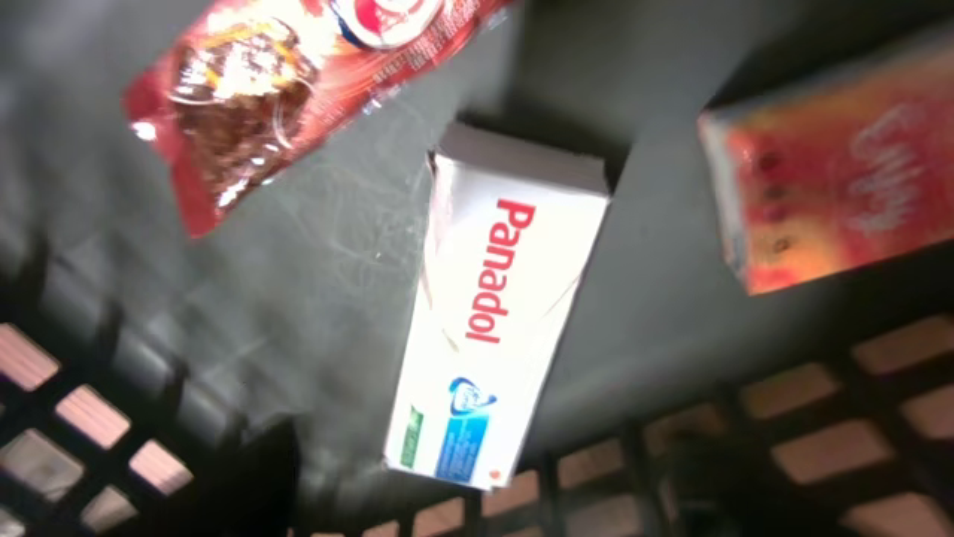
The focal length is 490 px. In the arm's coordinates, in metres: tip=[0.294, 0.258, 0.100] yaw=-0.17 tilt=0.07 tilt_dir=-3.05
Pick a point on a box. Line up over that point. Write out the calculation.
Box: at (522, 196)
Going straight down, the gripper lands at: (491, 291)
Error right in the picture ≈ 0.008 m
Error up in the picture ≈ 0.031 m
Picture right, in the arm's axes = (cos(yaw), sin(yaw)) = (cos(-0.17), sin(-0.17)) = (0.986, -0.169)
Picture up, in the arm's axes = (-sin(yaw), cos(yaw)) = (0.169, 0.986)
Move = error right × picture right + error up × picture up = 0.008 × (0.986, -0.169) + 0.031 × (0.169, 0.986) = (0.013, 0.029) m
New position = tip + move = (0.294, 0.258) + (0.013, 0.029) = (0.307, 0.287) m
Length of the move = √(0.013² + 0.029²) = 0.032 m
Lined up already (within 0.02 m)? 0.032 ≥ 0.02, so no
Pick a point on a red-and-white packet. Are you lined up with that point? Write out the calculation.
Red-and-white packet: at (276, 67)
Going straight down, the gripper lands at: (491, 291)
Error right in the picture ≈ -0.059 m
Error up in the picture ≈ 0.063 m
Picture right, in the arm's axes = (cos(yaw), sin(yaw)) = (cos(-0.17), sin(-0.17)) = (0.986, -0.169)
Picture up, in the arm's axes = (-sin(yaw), cos(yaw)) = (0.169, 0.986)
Move = error right × picture right + error up × picture up = -0.059 × (0.986, -0.169) + 0.063 × (0.169, 0.986) = (-0.048, 0.072) m
New position = tip + move = (0.294, 0.258) + (-0.048, 0.072) = (0.246, 0.330) m
Length of the move = √((-0.048)² + 0.072²) = 0.087 m
Lined up (within 0.02 m)? 0.087 ≥ 0.02, so no
